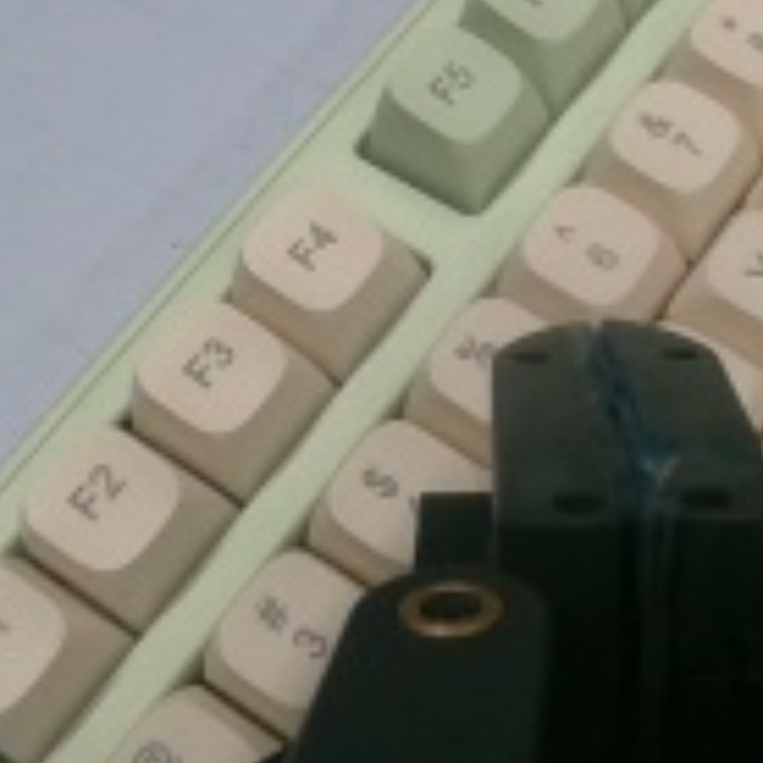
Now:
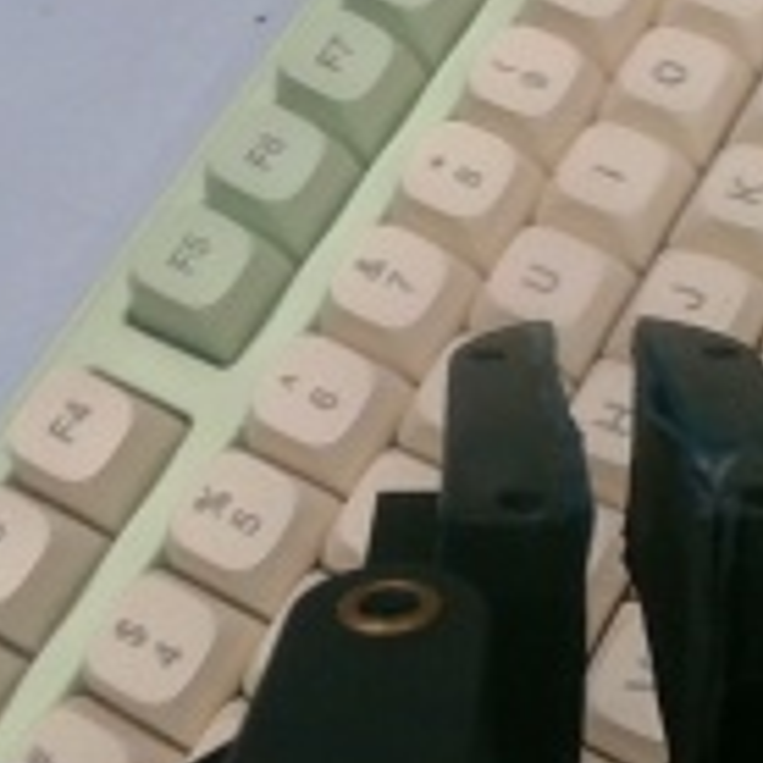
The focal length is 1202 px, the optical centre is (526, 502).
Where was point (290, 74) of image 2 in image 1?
out of view
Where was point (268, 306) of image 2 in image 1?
[521, 157]
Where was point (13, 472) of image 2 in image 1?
[242, 293]
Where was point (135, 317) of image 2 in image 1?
[367, 149]
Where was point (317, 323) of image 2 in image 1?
[584, 179]
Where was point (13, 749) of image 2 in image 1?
[235, 597]
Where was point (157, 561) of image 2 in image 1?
[402, 410]
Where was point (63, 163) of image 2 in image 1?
out of view
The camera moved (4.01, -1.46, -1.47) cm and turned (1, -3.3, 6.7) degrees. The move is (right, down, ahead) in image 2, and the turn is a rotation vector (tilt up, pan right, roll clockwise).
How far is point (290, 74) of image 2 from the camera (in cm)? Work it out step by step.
Same point in image 1: out of view, so can't triangulate
Depth: about 17.4 cm
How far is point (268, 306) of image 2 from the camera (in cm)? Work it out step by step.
Same point in image 1: (521, 157)
Lens distortion: small
Corrected for the turn = (521, 157) rotated by (-1, 3.3, -6.7) degrees = (551, 178)
Parallax in x = 551 - 268 = 283 px
Pixels from centre = 551 - 526 = 25 px
Depth = (focal length * move right - pixels from centre * move ahead) / parallax = (1202 * 4.01 - 25 * (-1.47)) / 283 = (4820.02 - (-36.75)) / 283 = 4856.77 / 283 = 17.2 cm
